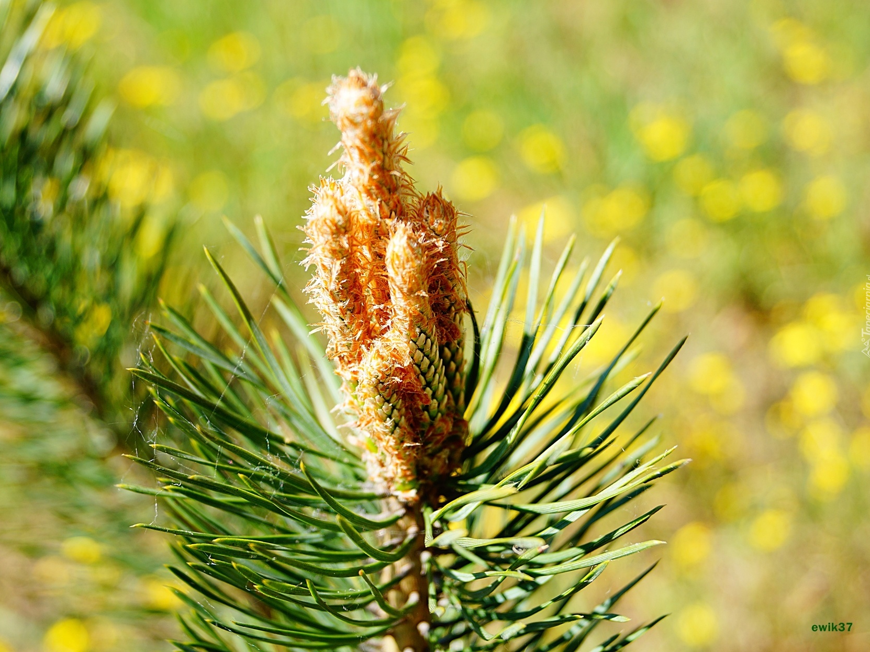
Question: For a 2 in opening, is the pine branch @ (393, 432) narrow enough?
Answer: No

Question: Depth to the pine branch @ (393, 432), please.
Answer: 16.4 cm

